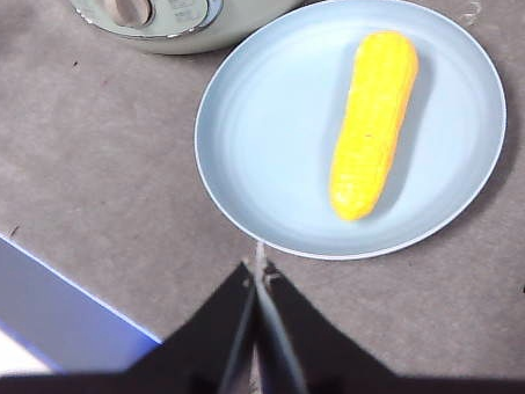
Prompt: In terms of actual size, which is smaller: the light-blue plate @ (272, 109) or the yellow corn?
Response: The yellow corn.

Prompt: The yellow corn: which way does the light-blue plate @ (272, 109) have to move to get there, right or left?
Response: Right.

